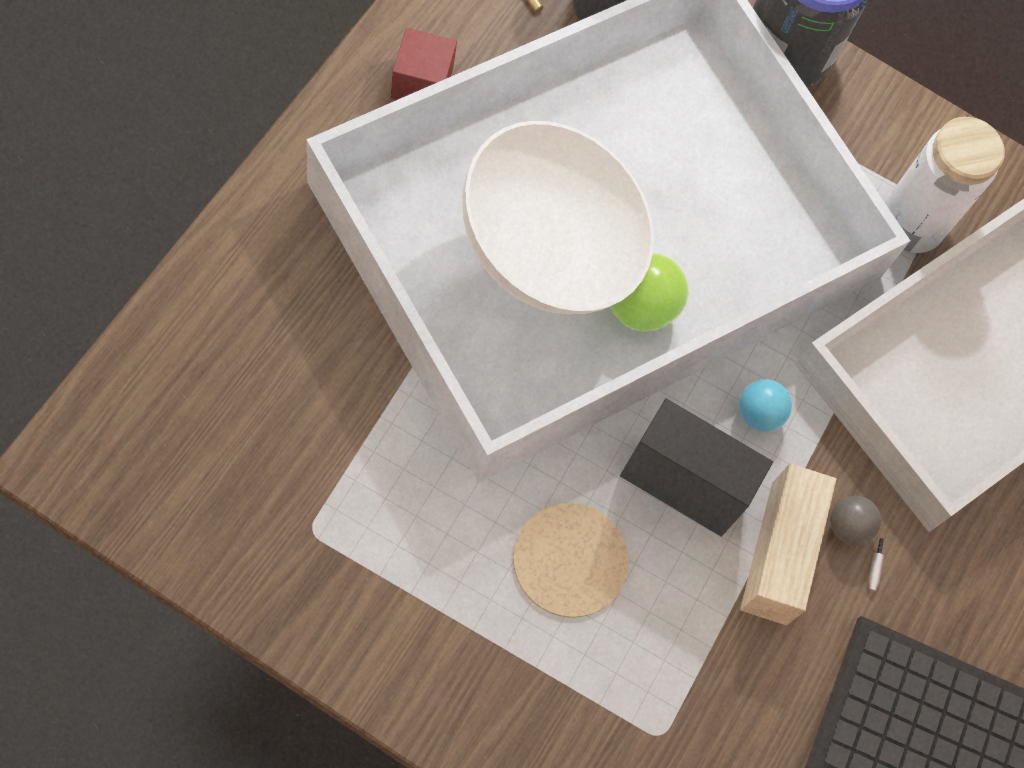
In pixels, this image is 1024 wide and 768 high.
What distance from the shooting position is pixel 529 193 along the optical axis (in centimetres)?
131.6

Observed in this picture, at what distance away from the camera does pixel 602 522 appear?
128.7 cm

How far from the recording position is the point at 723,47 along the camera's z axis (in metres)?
1.446

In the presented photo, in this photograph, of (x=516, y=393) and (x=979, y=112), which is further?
(x=979, y=112)

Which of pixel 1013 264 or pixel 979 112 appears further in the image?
pixel 979 112

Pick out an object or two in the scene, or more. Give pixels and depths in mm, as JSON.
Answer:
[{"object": "coaster", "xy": [570, 560], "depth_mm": 1273}, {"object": "jar", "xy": [945, 181], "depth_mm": 1290}]

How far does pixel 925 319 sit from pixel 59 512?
73.4cm

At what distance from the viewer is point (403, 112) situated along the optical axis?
132.3 cm

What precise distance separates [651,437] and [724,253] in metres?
0.233

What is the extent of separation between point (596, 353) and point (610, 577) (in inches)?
7.48

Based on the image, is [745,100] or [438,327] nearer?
[438,327]

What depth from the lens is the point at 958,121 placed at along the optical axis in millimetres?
1289

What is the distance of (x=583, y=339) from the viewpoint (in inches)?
52.78

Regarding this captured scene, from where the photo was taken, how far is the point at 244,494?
4.157ft

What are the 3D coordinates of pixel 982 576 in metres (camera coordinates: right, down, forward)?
(0.383, 0.157, 1.311)

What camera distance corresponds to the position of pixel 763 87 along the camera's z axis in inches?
55.64

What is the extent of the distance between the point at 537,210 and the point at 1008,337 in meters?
0.424

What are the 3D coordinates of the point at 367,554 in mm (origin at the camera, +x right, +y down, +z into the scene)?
(-113, 133, 1261)
